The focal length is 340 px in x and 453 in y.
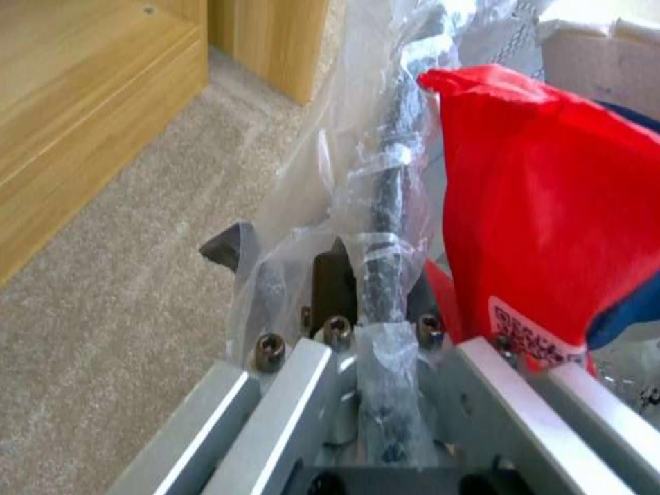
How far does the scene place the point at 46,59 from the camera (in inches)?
16.29

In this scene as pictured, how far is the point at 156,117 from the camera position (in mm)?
510

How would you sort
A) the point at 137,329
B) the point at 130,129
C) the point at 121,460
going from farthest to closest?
1. the point at 130,129
2. the point at 137,329
3. the point at 121,460

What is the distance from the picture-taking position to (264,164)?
21.61 inches

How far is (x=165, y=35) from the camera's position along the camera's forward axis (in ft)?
1.638

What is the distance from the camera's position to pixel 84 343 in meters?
0.370

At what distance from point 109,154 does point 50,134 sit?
7.8 centimetres

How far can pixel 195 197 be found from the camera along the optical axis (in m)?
0.489

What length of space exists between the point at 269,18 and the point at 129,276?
37.8cm

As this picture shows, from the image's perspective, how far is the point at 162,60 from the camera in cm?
48.1

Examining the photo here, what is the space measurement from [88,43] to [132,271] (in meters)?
0.239

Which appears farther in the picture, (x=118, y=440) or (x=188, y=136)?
(x=188, y=136)

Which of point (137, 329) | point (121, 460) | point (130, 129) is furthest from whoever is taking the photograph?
point (130, 129)

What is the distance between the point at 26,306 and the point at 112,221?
11.4cm

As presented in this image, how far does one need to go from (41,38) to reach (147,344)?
325 mm

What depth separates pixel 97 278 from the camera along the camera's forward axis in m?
0.404

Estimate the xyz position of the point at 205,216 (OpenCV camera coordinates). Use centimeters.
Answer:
(-17.6, -3.3, 48.0)

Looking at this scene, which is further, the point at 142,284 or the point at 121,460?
the point at 142,284

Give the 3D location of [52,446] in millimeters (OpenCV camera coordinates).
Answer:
(-268, 145, 324)

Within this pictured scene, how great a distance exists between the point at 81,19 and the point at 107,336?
0.335 meters

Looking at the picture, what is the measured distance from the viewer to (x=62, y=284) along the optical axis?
15.38 inches

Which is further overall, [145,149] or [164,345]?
[145,149]

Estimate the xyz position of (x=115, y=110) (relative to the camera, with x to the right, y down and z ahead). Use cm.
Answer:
(-27.7, -13.3, 43.4)
